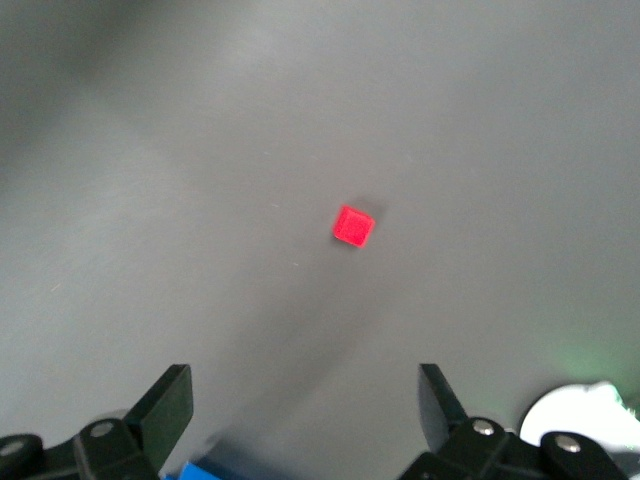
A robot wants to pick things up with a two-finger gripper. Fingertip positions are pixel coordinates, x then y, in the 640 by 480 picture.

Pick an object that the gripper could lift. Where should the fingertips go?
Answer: [[329, 215], [372, 233]]

